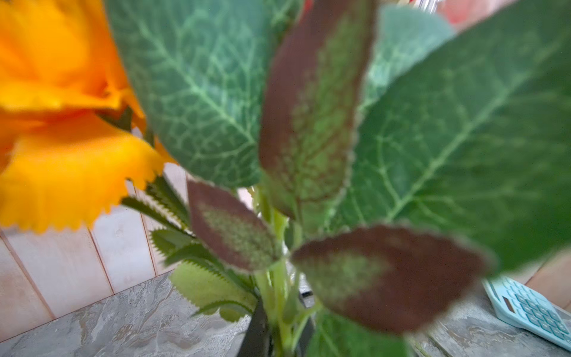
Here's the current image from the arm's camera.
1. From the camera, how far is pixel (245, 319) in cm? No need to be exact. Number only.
32
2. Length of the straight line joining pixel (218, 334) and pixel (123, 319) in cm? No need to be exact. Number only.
15
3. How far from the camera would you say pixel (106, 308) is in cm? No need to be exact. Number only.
32
